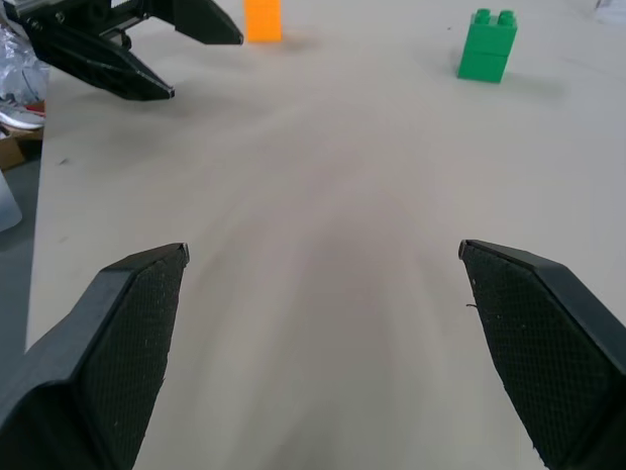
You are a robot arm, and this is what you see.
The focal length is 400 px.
> Can you tell how far the spot at (300,266) is from the camera, in millimetres? A rough figure will do. Use a full sentence.
The spot at (300,266) appears at a camera distance of 154 millimeters.
> What's the distance from my viewpoint to the spot at (225,16), in millimetres? A rough figure will do. Use a full sentence.
The estimated depth of the spot at (225,16) from the camera is 248 millimeters.
> camera-to-spot at (396,338) minus camera-to-spot at (622,385), in millimetres? A rough figure will do. Use a full sentence.
Relative to the spot at (622,385), the spot at (396,338) is further back by 74 millimeters.
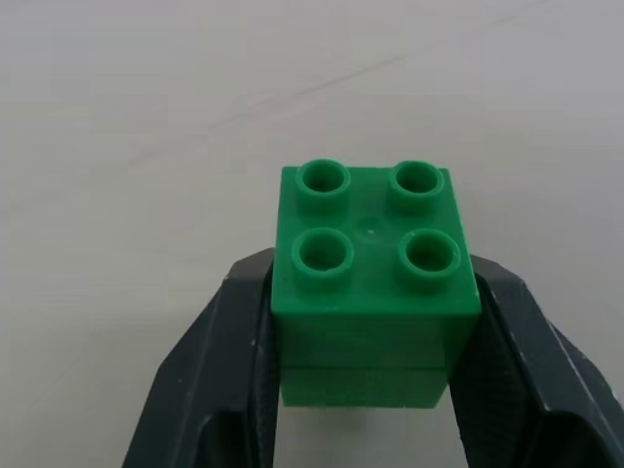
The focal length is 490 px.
> Can you tell how far the spot at (208,355) is from the camera, in millimetres? A rough figure will do. Use a full sentence.
The spot at (208,355) appears at a camera distance of 63 millimeters.
> What's the distance from my viewpoint to the spot at (355,298), in millimetres? A rough figure will do. Use a full sentence.
The estimated depth of the spot at (355,298) from the camera is 73 millimeters.
